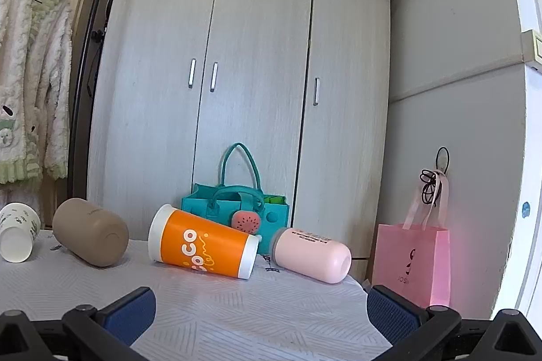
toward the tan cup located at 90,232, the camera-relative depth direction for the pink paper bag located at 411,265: closer
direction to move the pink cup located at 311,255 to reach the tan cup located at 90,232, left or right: left
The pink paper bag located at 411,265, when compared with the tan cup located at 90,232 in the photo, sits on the right.
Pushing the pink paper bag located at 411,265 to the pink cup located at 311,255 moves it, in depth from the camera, closer
